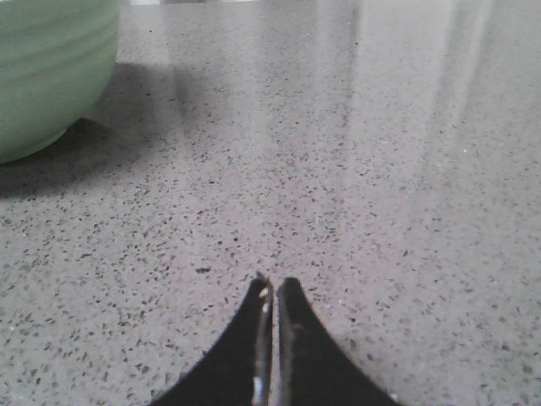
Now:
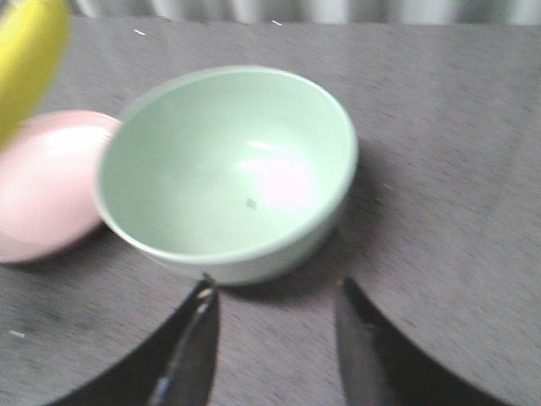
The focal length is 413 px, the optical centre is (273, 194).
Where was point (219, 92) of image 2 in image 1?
out of view
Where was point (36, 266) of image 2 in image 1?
out of view
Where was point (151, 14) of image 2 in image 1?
out of view
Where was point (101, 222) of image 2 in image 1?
out of view
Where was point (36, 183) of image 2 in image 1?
out of view
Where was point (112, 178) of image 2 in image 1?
out of view
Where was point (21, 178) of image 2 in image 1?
out of view
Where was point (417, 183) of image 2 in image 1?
[224, 83]
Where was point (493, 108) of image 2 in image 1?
[297, 36]
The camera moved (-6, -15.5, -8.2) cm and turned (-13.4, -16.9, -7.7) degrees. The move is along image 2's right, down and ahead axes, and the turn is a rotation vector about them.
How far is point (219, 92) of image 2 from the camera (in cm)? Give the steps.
Same point in image 1: out of view, so can't triangulate
Depth ~ 37.7 cm
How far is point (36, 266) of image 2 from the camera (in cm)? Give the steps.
Same point in image 1: out of view, so can't triangulate
Depth ~ 38.0 cm
